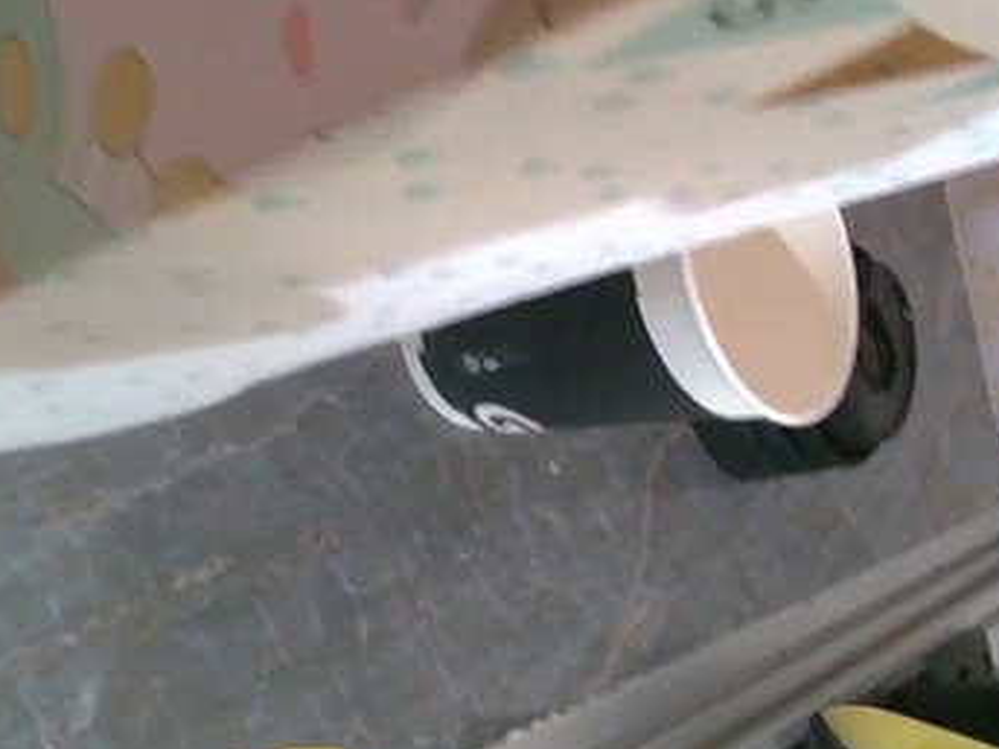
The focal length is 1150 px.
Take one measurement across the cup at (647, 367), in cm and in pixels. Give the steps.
Real span ≈ 12.2 cm
Opposite edges: (454, 425), (856, 305)
Span in the image = √((856 − 454)² + (425 − 305)²) = 420 px
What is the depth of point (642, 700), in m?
0.392
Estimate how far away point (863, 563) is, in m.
0.539
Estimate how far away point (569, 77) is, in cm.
6.4
